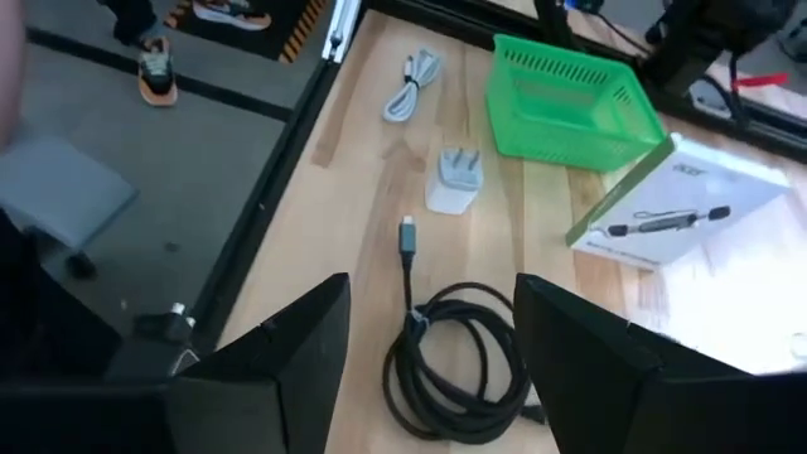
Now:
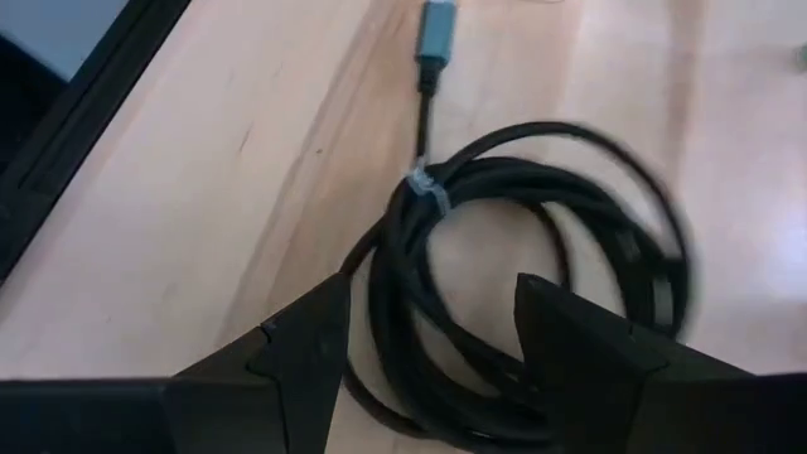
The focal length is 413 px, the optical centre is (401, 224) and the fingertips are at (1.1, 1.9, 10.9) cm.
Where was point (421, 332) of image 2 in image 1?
[425, 389]
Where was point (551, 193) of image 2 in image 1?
[472, 315]
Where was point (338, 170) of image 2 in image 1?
[369, 310]
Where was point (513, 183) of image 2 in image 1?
[457, 312]
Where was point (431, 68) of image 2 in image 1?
[408, 257]
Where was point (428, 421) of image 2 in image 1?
[438, 427]
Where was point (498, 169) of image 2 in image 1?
[451, 305]
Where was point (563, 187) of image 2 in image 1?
[476, 312]
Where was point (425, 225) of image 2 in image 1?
[421, 335]
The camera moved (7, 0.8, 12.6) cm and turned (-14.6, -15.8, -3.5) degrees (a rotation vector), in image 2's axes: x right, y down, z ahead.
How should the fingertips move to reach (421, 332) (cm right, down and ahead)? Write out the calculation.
Match in image 1: (425, 389)
Lens distortion: small
Corrected for the turn = (425, 389) rotated by (14.6, 15.8, 3.5) degrees = (532, 285)
Parallax in x = 532 - 421 = 111 px
Pixels from centre = 532 - 401 = 131 px
Depth = (focal length * move right - pixels from centre * move ahead) / parallax = (413 * 7 - 131 * 12.6) / 111 = (2891 - 1650.6) / 111 = 1240.4 / 111 = 11.2 cm
Right of the camera = (x - centre x) * depth / focal length = (421 - 401) * 11.2 / 413 = 0.5 cm
Down from the camera = (y - centre y) * depth / focal length = (332 - 224) * 11.2 / 413 = 2.9 cm
Offset = (right, down, depth) - fingertips = (0.5, 2.9, 11.2) - (1.1, 1.9, 10.9) = (-0.6, 1.0, 0.3) cm
Would the fingertips close on that exact spot? maybe
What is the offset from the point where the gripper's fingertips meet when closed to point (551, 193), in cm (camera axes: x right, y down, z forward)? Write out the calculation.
Match in image 1: (472, 315)
Lens distortion: small
Corrected for the turn = (472, 315) rotated by (14.6, 15.8, 3.5) degrees = (592, 219)
Parallax in x = 592 - 551 = 41 px
Pixels from centre = 592 - 401 = 191 px
Depth = (focal length * move right - pixels from centre * move ahead) / parallax = (413 * 7 - 191 * 12.6) / 41 = (2891 - 2406.6) / 41 = 484.4 / 41 = 11.8 cm
Right of the camera = (x - centre x) * depth / focal length = (551 - 401) * 11.8 / 413 = 4.3 cm
Down from the camera = (y - centre y) * depth / focal length = (193 - 224) * 11.8 / 413 = -0.9 cm
Offset = (right, down, depth) - fingertips = (4.3, -0.9, 11.8) - (1.1, 1.9, 10.9) = (3.2, -2.8, 0.9) cm
Would the fingertips close on that exact spot? no
